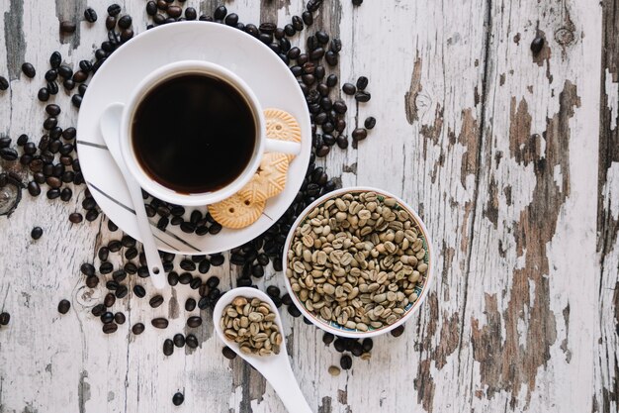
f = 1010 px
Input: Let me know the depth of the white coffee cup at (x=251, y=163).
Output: 63 cm.
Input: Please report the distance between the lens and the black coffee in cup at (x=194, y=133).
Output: 63 cm.
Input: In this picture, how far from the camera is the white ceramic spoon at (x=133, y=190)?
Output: 65 cm.
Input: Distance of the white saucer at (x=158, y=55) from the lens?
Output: 64 cm.
